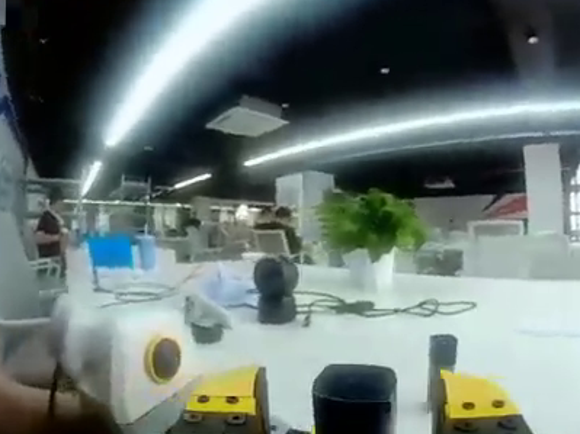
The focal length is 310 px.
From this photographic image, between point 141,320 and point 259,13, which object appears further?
point 259,13

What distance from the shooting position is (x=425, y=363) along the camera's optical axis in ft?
1.172

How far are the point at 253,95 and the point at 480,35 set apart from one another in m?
2.568

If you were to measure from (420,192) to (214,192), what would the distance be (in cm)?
370.9

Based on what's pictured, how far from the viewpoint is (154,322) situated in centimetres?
13.9

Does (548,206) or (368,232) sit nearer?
(368,232)

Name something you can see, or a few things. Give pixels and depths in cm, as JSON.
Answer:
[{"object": "potted plant", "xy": [369, 231], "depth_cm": 86.6}, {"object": "cap", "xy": [353, 427], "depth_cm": 8.2}]

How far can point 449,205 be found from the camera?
4.703 meters

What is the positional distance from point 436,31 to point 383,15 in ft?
1.670

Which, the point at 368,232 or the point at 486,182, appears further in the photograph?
the point at 486,182

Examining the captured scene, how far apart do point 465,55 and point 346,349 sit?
299.6 cm

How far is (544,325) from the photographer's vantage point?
38.9 cm

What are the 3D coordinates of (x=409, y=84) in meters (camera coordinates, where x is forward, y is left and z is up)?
(3.019, -1.261, 1.502)

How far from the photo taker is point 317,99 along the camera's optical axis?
3587 mm

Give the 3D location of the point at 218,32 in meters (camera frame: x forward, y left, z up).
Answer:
(2.359, 0.730, 1.625)

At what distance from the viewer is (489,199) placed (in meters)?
4.289

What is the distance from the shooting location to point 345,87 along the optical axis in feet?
10.719

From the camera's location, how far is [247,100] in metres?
3.614
